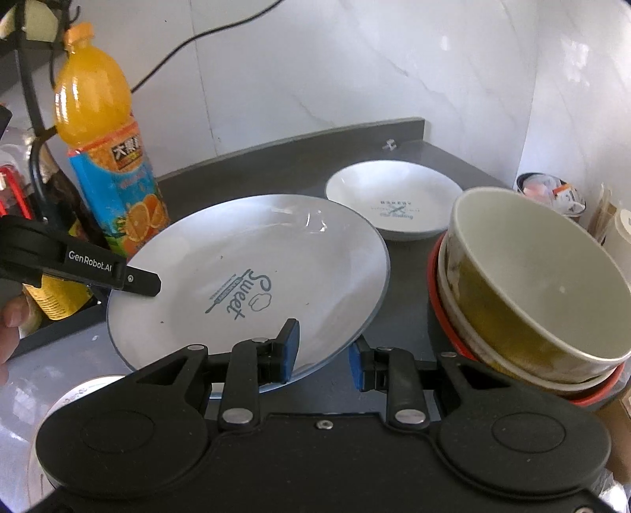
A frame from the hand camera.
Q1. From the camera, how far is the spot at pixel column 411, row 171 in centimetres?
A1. 38.0 cm

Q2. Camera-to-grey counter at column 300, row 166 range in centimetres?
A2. 46.1 cm

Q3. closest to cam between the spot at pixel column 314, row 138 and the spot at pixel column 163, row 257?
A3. the spot at pixel column 163, row 257

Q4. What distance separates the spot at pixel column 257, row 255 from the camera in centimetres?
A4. 21.8 cm

